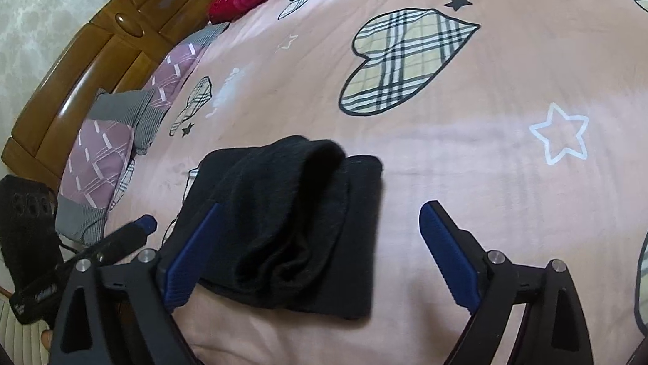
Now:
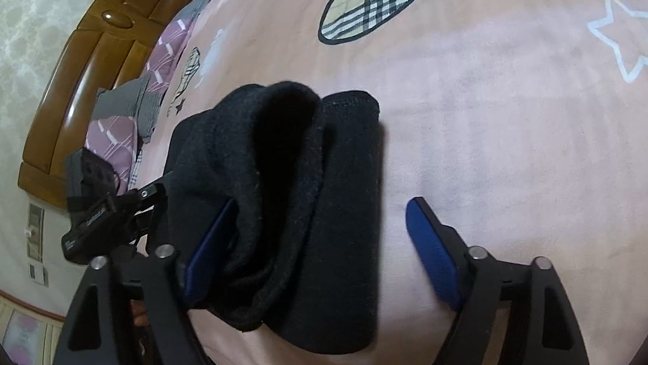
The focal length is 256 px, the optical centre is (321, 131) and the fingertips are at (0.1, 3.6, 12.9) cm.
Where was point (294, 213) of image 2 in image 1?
[326, 220]
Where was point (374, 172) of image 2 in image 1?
[375, 208]
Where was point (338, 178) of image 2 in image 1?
[357, 205]
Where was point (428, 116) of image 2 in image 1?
[414, 177]
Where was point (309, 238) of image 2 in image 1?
[339, 237]
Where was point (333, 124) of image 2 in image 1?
[354, 178]
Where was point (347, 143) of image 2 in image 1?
[363, 186]
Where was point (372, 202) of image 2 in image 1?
[372, 226]
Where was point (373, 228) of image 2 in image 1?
[371, 242]
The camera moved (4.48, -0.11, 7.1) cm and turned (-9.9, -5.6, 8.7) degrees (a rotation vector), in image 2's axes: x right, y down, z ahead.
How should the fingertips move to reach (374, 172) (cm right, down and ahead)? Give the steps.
Same point in image 1: (375, 208)
Lens distortion: too large to triangulate
Depth by eye ≈ 12.2 cm
Right of the camera = (x − centre x) × depth / focal length = (374 − 321) × 12.2 / 256 = 2.5 cm
Down from the camera = (y − centre y) × depth / focal length = (172 − 131) × 12.2 / 256 = 2.0 cm
Offset = (right, down, depth) − fingertips = (2.5, 2.0, 12.2) − (0.1, 3.6, 12.9) = (2.4, -1.6, -0.7) cm
If I closed now, would that point be between the fingertips? maybe
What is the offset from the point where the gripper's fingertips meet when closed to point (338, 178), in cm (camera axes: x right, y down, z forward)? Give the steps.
Same point in image 1: (357, 205)
Lens distortion: too large to triangulate
Depth by eye ≈ 12.1 cm
Right of the camera = (x − centre x) × depth / focal length = (338 − 321) × 12.1 / 256 = 0.8 cm
Down from the camera = (y − centre y) × depth / focal length = (178 − 131) × 12.1 / 256 = 2.2 cm
Offset = (right, down, depth) − fingertips = (0.8, 2.2, 12.1) − (0.1, 3.6, 12.9) = (0.7, -1.4, -0.8) cm
If I closed now, would that point be between the fingertips? maybe
